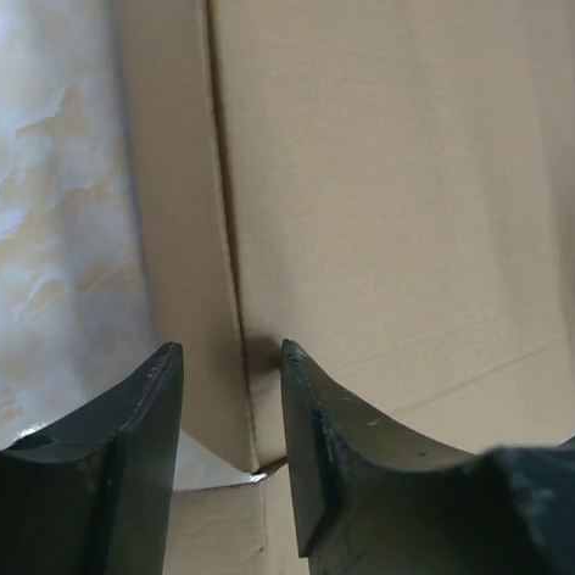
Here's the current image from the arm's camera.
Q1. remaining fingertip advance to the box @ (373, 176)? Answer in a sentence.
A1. To be level with the box @ (373, 176), the gripper must still advance 6.4 cm.

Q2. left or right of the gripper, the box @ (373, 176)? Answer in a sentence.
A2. To grasp the box @ (373, 176), the jaws have to slide right.

